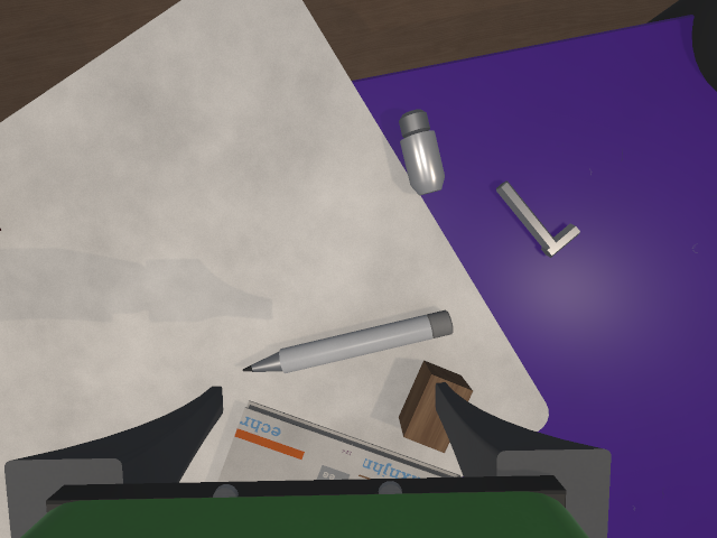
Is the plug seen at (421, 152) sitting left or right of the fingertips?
The plug seen at (421, 152)? right.
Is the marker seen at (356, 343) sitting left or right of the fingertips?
The marker seen at (356, 343)? right.
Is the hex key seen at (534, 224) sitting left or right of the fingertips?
The hex key seen at (534, 224)? right.
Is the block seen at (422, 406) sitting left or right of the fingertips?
The block seen at (422, 406)? right.
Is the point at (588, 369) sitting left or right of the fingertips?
The point at (588, 369)? right.
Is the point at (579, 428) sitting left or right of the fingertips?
The point at (579, 428)? right.
